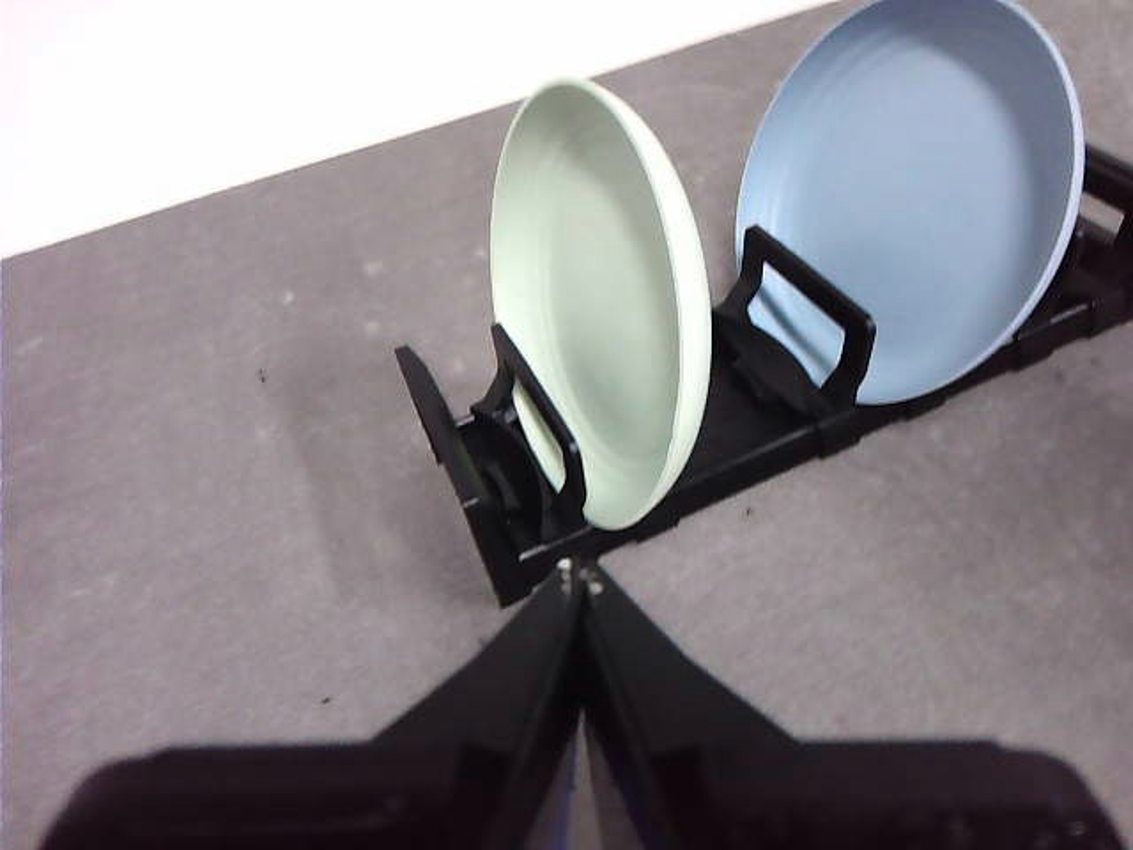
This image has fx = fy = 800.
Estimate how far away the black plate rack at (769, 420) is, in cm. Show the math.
Real size ~ 13.2 cm
Edge pixels: (753, 228), (829, 453)
Apparent size = sqrt((829 - 753)**2 + (453 - 228)**2) = 237 px
Distance from the camera = focal length * real size / apparent size = 800 * 13.2 / 237 = 44.6 cm
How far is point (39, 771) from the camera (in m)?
0.36
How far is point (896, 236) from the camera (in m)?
0.43
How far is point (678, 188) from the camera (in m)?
0.29
